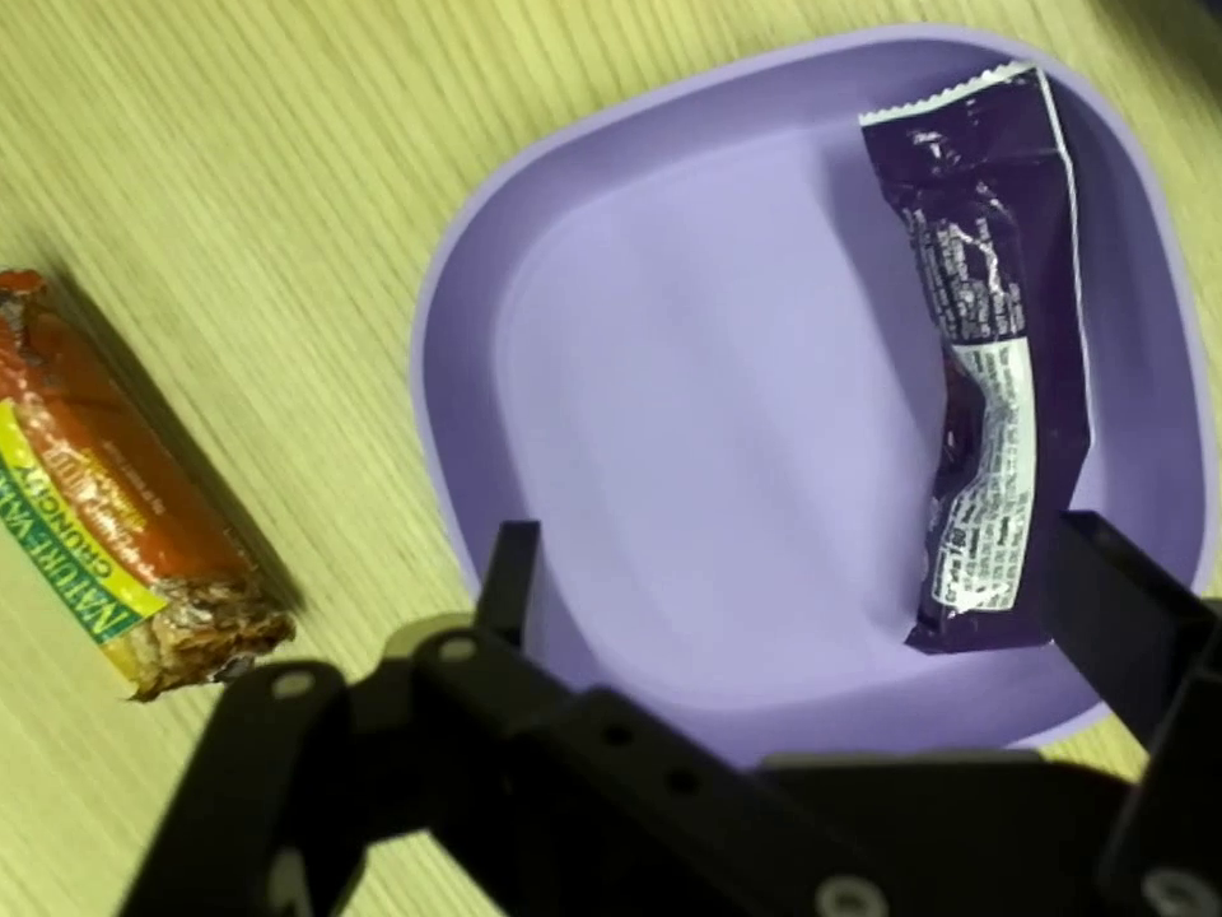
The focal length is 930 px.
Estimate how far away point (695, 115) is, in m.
0.221
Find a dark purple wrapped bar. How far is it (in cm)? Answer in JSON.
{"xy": [980, 256], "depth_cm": 20.7}
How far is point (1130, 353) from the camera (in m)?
0.233
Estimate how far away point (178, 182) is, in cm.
24.9
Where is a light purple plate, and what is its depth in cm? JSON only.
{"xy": [688, 383], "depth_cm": 25.3}
